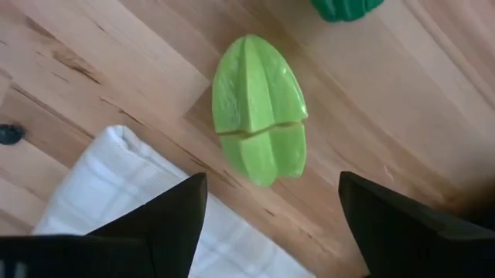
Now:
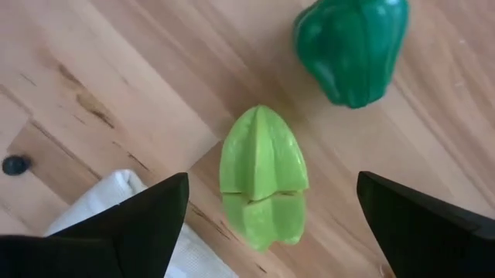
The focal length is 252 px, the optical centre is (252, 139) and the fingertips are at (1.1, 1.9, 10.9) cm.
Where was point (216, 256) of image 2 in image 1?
[227, 208]
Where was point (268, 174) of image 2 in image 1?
[262, 105]
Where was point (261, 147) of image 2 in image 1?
[252, 77]
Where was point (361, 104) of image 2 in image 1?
[359, 14]
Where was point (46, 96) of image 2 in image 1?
[22, 56]
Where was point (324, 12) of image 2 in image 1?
out of view
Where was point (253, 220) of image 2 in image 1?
[251, 155]
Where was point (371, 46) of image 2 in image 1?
out of view
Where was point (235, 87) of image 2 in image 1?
[219, 19]
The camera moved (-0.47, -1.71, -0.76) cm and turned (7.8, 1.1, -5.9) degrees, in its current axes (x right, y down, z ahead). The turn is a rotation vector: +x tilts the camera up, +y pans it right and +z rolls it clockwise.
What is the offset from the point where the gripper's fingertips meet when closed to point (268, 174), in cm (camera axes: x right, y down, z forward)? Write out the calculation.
Match in image 1: (262, 105)
Lens distortion: small
With the camera's turn undone = (262, 105) rotated by (-7.8, -1.1, 5.9) degrees = (259, 140)
Disparity in y = 140 - 174 = -34 px
Pixels from centre = 140 - 139 = 1 px
Depth = (focal length · move down - pixels from centre · move ahead) / disparity = (252 · (-1.71) - 1 · (-0.76)) / (-34) = (-430.92 - (-0.76)) / (-34) = -430.16 / (-34) = 12.7 cm
Right of the camera = (x - centre x) · depth / focal length = (268 - 252) · 12.7 / 252 = 0.8 cm
Down from the camera = (y - centre y) · depth / focal length = (174 - 139) · 12.7 / 252 = 1.8 cm
From the fingertips = (right, down, depth) - fingertips = (0.8, 1.8, 12.7) - (1.1, 1.9, 10.9) = (-0.3, -0.1, 1.8) cm
Would the fingertips close on that exact spot? no
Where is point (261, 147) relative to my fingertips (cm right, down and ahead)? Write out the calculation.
Match in image 1: (252, 77)
Lens distortion: small
With the camera's turn undone = (252, 77) rotated by (-7.8, -1.1, 5.9) degrees = (252, 112)
Disparity in y = 112 - 147 = -35 px
Pixels from centre = 112 - 139 = -27 px
Depth = (focal length · move down - pixels from centre · move ahead) / disparity = (252 · (-1.71) - (-27) · (-0.76)) / (-35) = (-430.92 - 20.52) / (-35) = -451.44 / (-35) = 12.9 cm
Right of the camera = (x - centre x) · depth / focal length = (261 - 252) · 12.9 / 252 = 0.5 cm
Down from the camera = (y - centre y) · depth / focal length = (147 - 139) · 12.9 / 252 = 0.4 cm
From the fingertips = (right, down, depth) - fingertips = (0.5, 0.4, 12.9) - (1.1, 1.9, 10.9) = (-0.6, -1.5, 2.0) cm
Would the fingertips close on that exact spot? no
